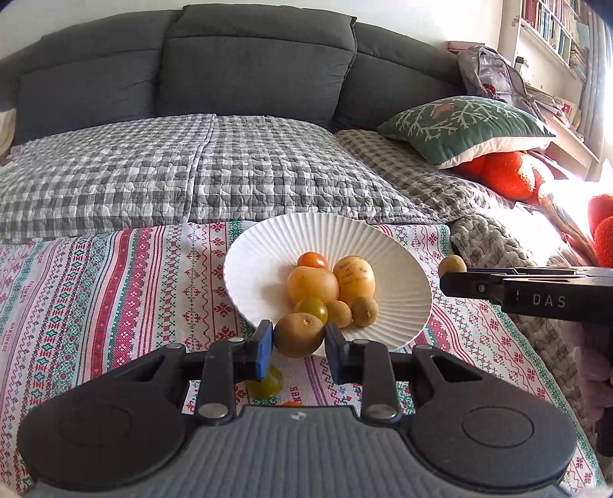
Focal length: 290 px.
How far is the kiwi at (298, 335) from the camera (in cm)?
15.2
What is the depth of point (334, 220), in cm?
35.9
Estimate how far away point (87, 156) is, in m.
0.377
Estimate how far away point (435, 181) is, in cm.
48.6
